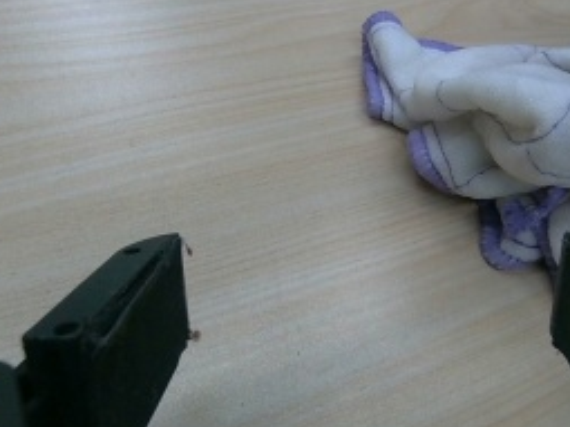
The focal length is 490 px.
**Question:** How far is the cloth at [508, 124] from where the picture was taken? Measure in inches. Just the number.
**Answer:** 5.3

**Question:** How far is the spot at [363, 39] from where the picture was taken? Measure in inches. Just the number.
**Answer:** 8.5

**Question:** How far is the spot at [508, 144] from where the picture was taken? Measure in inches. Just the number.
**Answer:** 5.4

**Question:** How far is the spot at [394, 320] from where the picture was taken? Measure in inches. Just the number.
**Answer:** 5.7

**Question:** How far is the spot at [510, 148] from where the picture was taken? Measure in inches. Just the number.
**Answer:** 5.3

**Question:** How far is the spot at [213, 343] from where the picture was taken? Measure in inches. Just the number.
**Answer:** 5.3

